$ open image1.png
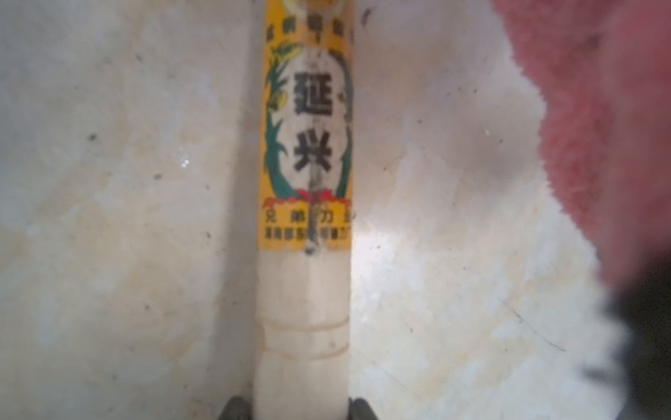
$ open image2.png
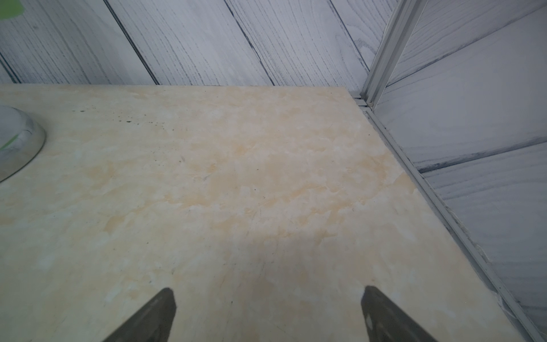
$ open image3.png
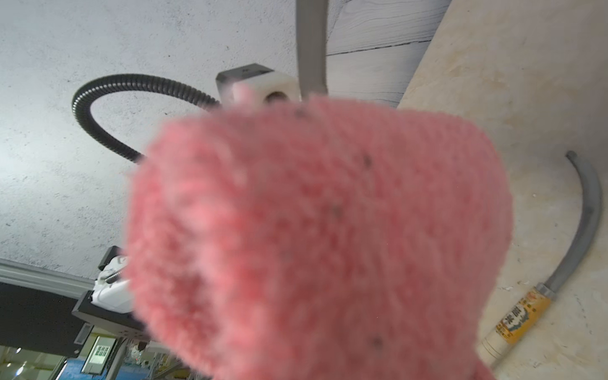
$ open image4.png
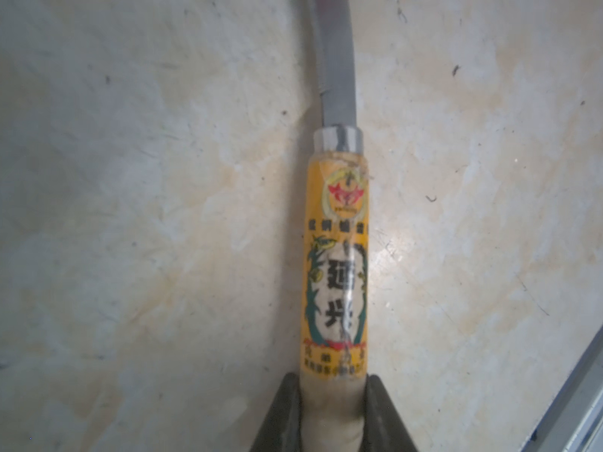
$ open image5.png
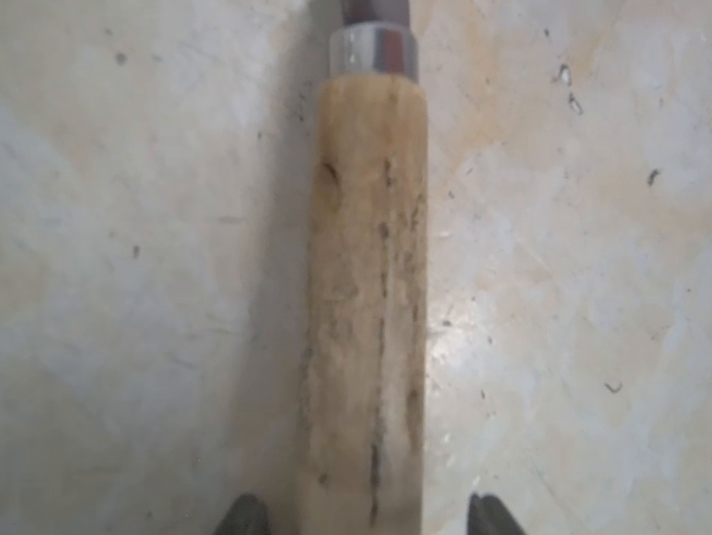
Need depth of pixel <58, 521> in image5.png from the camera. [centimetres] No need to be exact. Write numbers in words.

eight centimetres

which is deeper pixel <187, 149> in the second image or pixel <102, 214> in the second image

pixel <187, 149> in the second image

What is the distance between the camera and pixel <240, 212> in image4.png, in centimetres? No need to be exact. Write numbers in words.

nine centimetres

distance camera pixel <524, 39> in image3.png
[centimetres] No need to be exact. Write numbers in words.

forty-two centimetres

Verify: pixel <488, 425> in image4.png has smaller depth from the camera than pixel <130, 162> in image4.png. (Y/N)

N

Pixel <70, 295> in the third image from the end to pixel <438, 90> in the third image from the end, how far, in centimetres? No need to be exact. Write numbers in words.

ninety centimetres

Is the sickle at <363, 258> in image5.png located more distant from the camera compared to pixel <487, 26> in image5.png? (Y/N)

N

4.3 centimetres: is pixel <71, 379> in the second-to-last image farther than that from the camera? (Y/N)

Y

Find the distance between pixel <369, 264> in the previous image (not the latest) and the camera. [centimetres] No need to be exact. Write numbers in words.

ten centimetres

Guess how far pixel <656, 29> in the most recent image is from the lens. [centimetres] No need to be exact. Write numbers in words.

twelve centimetres

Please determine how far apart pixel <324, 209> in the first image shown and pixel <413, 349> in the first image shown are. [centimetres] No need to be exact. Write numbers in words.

six centimetres

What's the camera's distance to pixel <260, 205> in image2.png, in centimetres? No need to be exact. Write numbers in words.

twenty centimetres

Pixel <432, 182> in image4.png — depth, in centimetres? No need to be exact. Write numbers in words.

ten centimetres

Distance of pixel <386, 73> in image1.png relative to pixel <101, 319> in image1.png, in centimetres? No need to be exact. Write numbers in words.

ten centimetres

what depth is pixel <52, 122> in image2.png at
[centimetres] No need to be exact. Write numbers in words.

twenty-six centimetres

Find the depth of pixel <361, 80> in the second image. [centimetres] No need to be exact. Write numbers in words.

thirty-seven centimetres

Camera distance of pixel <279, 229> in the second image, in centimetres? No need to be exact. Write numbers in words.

nineteen centimetres

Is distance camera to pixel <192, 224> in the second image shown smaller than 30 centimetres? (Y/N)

Y

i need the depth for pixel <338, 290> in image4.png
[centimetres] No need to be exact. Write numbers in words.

seven centimetres

